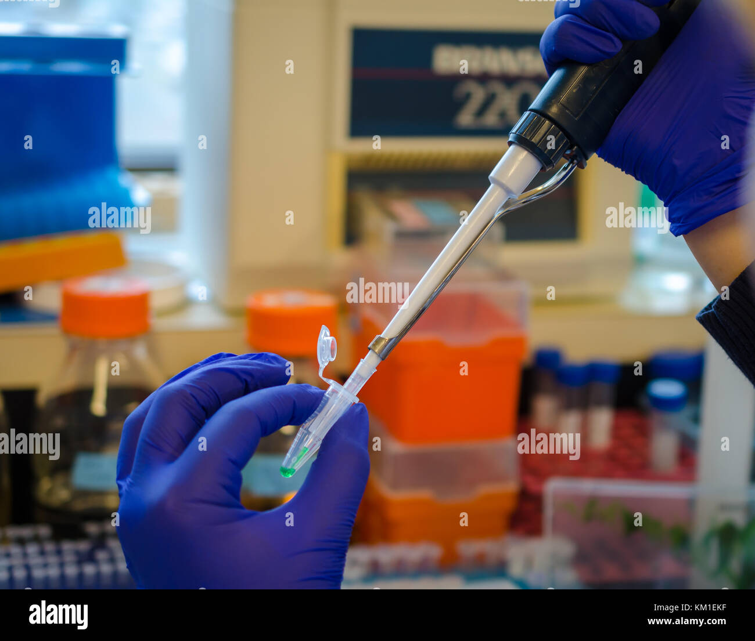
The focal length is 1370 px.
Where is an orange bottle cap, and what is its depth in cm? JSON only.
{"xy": [105, 307], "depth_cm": 79.7}
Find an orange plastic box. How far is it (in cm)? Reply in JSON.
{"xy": [449, 366], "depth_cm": 85.3}
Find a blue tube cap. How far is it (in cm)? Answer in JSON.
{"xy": [676, 365], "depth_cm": 95.0}
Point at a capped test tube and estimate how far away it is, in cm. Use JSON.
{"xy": [666, 422], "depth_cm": 91.1}
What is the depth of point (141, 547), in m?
0.591
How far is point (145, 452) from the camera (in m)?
0.599
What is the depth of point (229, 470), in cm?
59.6
